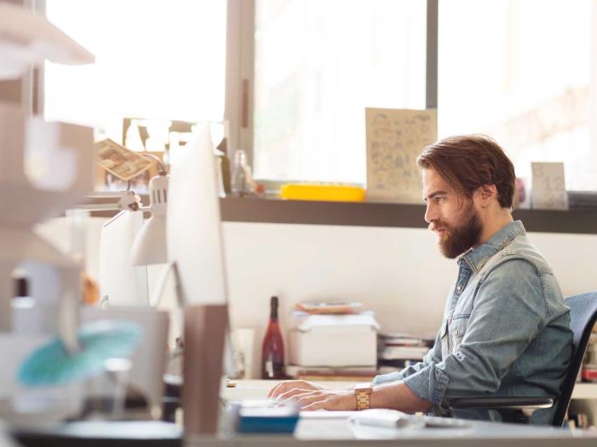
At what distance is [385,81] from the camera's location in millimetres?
3753

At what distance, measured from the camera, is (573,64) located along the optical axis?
4.00 meters

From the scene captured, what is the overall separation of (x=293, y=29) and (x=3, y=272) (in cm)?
297

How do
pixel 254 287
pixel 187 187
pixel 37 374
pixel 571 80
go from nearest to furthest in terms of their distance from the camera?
pixel 37 374 → pixel 187 187 → pixel 254 287 → pixel 571 80

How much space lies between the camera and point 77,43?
3.16ft

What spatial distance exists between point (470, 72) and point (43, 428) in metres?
3.44

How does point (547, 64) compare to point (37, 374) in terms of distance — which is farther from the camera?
point (547, 64)

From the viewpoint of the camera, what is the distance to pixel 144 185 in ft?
10.8

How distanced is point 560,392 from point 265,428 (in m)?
1.23

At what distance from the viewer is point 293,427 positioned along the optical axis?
0.96 m

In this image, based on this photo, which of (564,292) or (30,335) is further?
(564,292)

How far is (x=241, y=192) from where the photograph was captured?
3.38 meters

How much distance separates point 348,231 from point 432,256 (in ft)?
1.20

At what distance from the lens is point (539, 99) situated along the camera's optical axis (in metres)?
4.01

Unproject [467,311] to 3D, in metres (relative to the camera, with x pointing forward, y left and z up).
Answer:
(2.17, -0.42, -0.22)

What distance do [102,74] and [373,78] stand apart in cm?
113

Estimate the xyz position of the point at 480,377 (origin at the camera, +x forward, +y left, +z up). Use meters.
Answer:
(1.95, -0.41, -0.34)

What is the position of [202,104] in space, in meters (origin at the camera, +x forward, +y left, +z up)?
(3.57, 0.39, 0.49)

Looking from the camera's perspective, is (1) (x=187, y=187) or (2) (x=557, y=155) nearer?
(1) (x=187, y=187)

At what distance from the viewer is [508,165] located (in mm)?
2321

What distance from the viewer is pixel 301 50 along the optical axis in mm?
3715

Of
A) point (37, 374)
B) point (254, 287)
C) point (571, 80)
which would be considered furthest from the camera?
point (571, 80)

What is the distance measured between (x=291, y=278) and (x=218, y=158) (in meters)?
0.54
